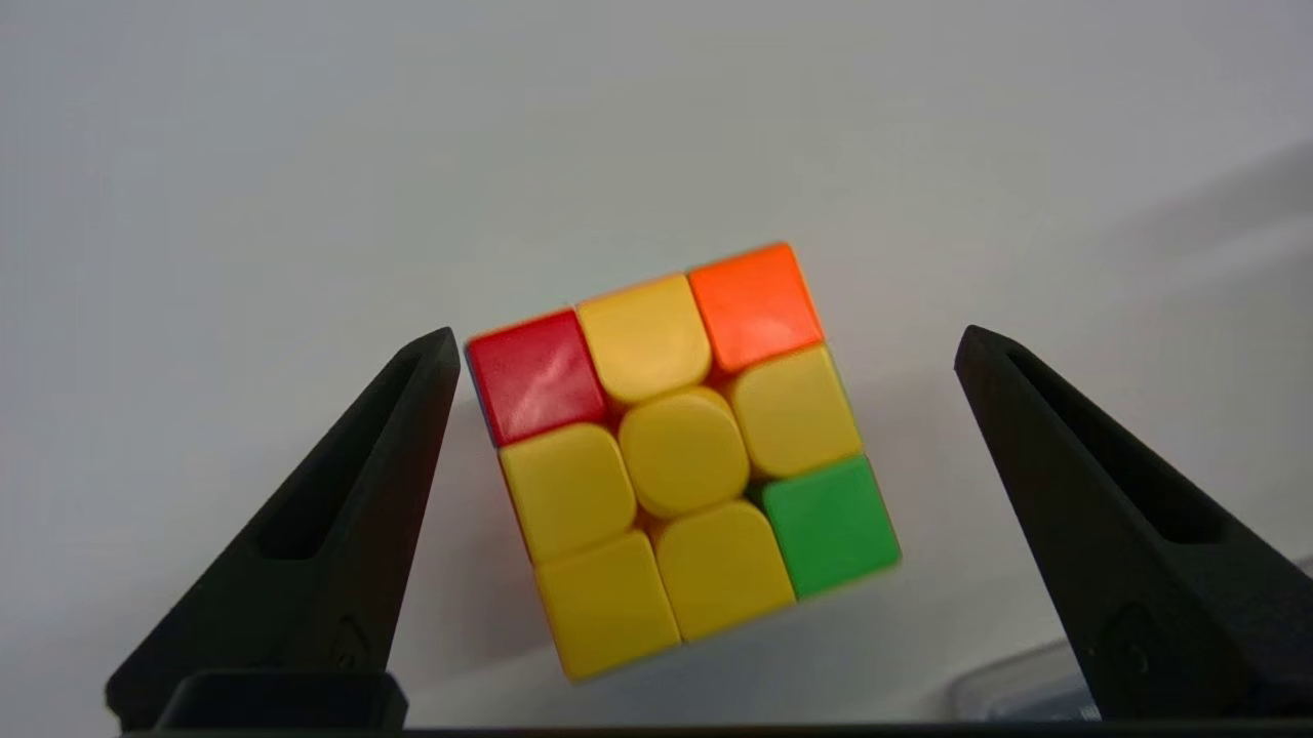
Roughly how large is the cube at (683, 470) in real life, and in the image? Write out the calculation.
True size ≈ 5.5 cm
Edges: (622, 289), (736, 624)
Size in pixels = √((736 − 622)² + (624 − 289)²) = 354 px
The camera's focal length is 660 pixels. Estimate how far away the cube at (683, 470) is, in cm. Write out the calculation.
Distance from the camera = focal length × true size ÷ size in pixels = 660 × 5.5 ÷ 354 = 10.3 cm
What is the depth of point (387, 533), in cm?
8.7
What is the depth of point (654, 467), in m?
0.103
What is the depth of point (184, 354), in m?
0.155
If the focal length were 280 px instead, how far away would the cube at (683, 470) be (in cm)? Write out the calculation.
Distance from the camera = focal length × true size ÷ size in pixels = 280 × 5.5 ÷ 354 = 4.4 cm
